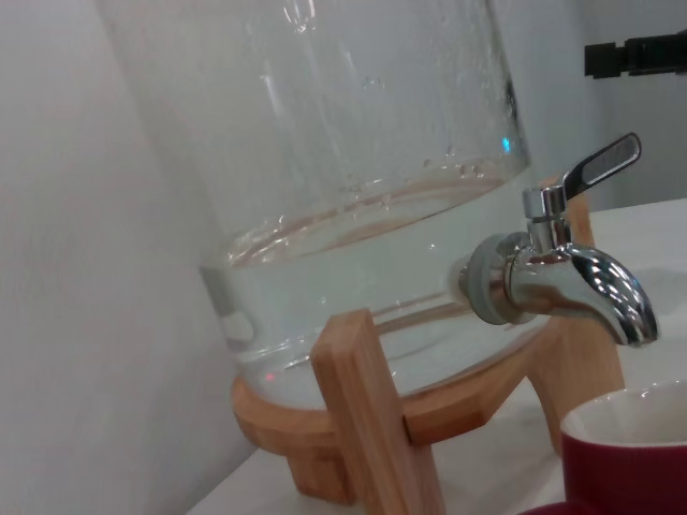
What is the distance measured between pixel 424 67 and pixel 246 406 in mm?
152

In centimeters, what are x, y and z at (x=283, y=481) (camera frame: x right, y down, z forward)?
(-3.2, 13.7, 40.7)

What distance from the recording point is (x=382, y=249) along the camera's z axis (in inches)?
9.02

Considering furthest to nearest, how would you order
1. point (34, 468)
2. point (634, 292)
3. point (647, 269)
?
point (647, 269)
point (34, 468)
point (634, 292)

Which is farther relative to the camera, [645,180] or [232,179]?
[645,180]

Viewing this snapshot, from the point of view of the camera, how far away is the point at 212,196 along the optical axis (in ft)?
0.814

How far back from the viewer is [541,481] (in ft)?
1.098

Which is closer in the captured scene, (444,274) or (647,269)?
(444,274)

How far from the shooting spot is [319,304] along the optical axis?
236 mm

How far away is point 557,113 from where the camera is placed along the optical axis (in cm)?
85.5

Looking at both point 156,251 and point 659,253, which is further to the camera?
point 659,253

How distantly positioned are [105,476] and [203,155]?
23.3 centimetres

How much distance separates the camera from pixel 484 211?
0.233m

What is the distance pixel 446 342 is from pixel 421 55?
4.05 inches

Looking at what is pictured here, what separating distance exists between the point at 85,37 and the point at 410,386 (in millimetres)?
290

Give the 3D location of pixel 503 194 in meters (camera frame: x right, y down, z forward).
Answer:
(0.060, -0.024, 0.236)

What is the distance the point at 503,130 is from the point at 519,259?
52 millimetres

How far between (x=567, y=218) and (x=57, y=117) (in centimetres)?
28.8

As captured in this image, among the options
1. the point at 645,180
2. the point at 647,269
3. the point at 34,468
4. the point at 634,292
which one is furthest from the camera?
the point at 645,180

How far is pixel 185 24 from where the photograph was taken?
0.228 metres

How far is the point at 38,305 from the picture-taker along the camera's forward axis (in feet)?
1.174

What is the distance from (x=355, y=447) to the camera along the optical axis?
7.98 inches

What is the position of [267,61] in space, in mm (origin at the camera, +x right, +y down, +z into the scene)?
(-23, -68, 225)
